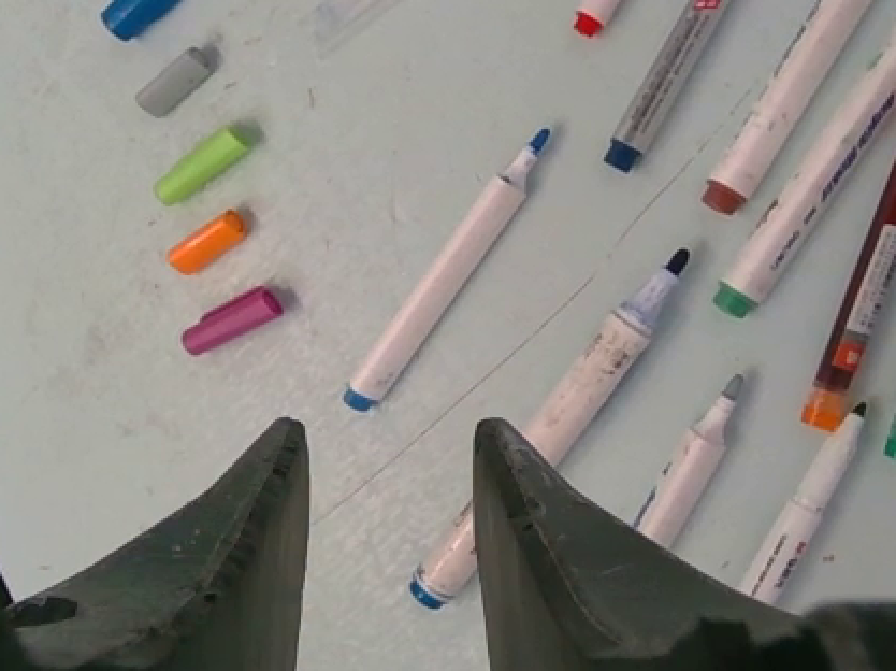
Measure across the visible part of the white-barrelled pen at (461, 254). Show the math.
Real size ≈ 11.2 cm
Endpoints: (355, 407), (549, 129)
Apparent size = √((549 - 355)² + (407 - 129)²) = 339 px
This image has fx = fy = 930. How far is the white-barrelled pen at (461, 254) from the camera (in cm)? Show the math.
Distance = focal length · real size / apparent size = 930 · 11.2 / 339 = 30.7 cm
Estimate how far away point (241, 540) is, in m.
0.095
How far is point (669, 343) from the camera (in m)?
0.278
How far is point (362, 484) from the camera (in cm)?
32.5
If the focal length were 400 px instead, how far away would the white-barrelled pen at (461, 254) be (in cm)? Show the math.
Distance = focal length · real size / apparent size = 400 · 11.2 / 339 = 13.2 cm
